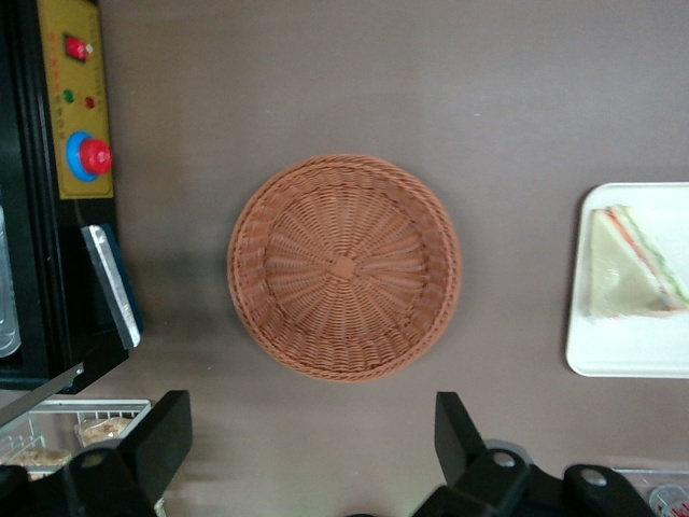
Operator: Which way is the reddish-brown wicker basket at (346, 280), left or right of the gripper jaws?
Robot: From what I can see, right.
Operator: Suppose you drive the end effector forward by 100 cm. Would you still come up short of the reddish-brown wicker basket? Answer yes or no.
Robot: No.
